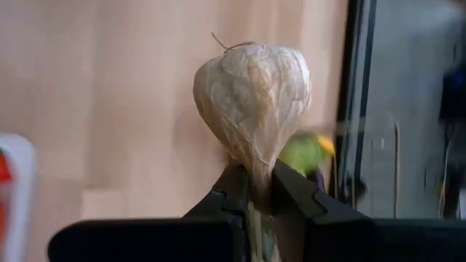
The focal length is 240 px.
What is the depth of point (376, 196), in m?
0.489
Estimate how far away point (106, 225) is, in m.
0.035
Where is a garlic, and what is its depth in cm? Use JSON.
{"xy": [253, 109], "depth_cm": 8.8}
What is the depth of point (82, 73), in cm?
25.5
